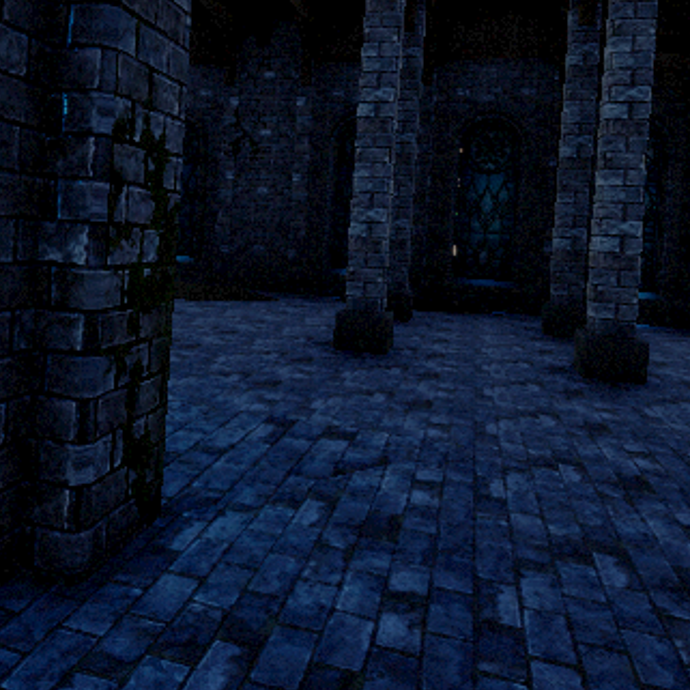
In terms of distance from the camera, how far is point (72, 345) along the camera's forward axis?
111 inches

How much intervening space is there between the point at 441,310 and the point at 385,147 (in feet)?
23.3

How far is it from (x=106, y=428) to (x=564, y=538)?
2535mm

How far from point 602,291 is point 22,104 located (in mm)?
7780

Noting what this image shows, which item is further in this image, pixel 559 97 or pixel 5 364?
pixel 559 97

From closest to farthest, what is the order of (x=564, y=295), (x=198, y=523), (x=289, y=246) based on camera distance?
(x=198, y=523)
(x=564, y=295)
(x=289, y=246)

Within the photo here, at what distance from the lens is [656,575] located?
3.82 meters

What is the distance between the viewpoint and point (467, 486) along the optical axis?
4748 millimetres

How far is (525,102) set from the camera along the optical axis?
52.3 ft

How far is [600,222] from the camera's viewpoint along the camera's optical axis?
29.0 feet

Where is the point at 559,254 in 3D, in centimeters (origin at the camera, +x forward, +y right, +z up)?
(1279, 372, 171)

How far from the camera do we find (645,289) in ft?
54.3

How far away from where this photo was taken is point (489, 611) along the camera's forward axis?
325 centimetres

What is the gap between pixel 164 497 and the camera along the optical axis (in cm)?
402

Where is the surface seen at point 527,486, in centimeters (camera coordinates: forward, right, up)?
(488, 113, -86)

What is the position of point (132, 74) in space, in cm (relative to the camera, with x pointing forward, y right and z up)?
(280, -94, 120)

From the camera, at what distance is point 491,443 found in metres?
5.78

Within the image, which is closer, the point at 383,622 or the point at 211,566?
the point at 383,622

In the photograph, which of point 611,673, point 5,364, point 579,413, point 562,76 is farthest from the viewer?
point 562,76

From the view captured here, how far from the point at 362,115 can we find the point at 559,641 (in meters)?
7.40

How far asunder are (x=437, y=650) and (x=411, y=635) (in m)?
0.12

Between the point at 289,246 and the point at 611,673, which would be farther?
the point at 289,246

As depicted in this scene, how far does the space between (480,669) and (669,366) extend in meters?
8.79
